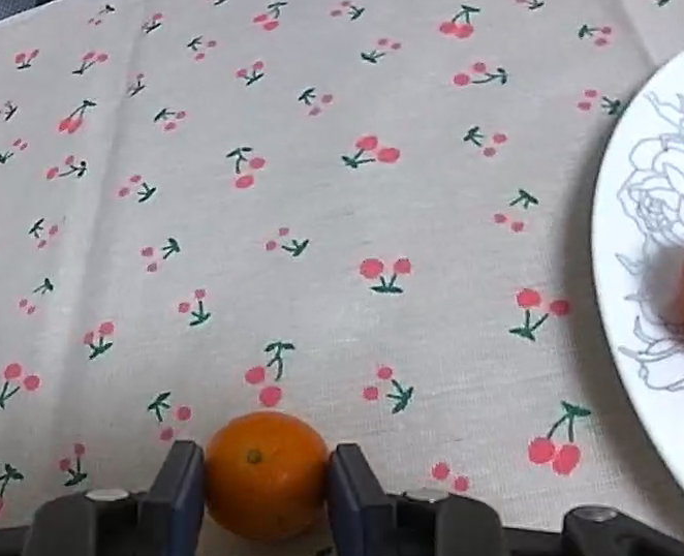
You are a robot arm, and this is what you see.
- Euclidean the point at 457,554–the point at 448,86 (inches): 7
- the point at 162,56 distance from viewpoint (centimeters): 30
